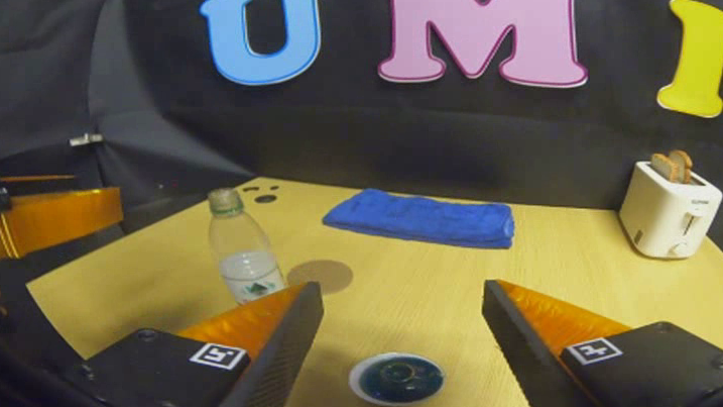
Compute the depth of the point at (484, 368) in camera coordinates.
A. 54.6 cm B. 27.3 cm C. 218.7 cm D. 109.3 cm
B. 27.3 cm
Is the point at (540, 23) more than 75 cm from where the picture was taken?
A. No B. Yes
A. No
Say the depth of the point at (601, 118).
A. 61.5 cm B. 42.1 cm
B. 42.1 cm
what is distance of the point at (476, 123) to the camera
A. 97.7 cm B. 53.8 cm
B. 53.8 cm
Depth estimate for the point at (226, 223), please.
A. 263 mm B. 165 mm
A. 263 mm
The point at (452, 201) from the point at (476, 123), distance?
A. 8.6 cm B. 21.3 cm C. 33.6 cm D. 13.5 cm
B. 21.3 cm
